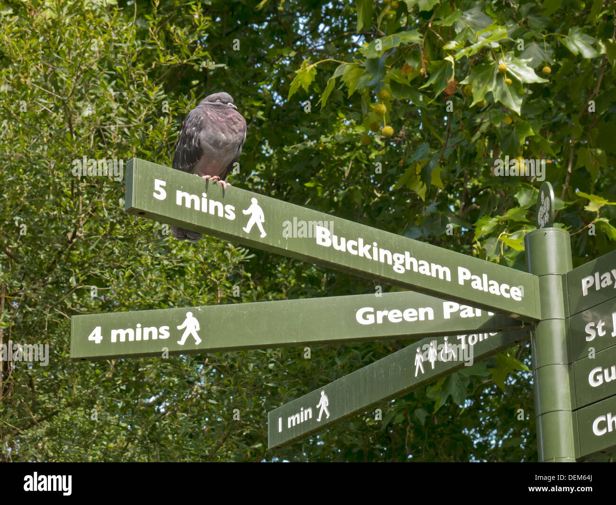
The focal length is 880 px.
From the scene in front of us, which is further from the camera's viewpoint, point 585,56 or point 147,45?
point 147,45

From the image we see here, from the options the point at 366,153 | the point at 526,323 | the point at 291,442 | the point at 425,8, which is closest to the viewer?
the point at 526,323

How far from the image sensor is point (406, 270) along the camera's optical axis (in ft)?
8.96

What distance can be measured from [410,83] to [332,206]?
2750 millimetres

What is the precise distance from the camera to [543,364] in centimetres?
273

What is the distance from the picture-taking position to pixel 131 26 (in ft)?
22.1

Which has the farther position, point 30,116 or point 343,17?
point 343,17

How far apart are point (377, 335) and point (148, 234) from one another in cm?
374

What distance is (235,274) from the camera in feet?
25.8

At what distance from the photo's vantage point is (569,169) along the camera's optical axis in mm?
5039

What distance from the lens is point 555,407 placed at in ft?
8.75

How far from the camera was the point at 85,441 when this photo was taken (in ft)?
19.5

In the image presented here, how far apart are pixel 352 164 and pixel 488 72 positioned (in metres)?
3.81

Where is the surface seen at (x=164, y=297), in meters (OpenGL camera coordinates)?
(-1.05, -0.32, -6.44)

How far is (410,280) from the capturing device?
2721mm

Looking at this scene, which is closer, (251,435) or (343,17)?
(251,435)

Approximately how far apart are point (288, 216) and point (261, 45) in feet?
20.5

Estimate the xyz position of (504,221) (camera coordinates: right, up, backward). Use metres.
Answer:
(1.05, 0.16, -4.71)

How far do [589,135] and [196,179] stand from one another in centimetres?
338

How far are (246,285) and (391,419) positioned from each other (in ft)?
6.20

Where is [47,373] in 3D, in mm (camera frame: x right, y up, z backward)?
(-1806, -838, -6125)

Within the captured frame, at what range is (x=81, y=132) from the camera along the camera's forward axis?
245 inches

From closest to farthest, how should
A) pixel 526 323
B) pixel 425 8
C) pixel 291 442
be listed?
pixel 526 323 < pixel 291 442 < pixel 425 8
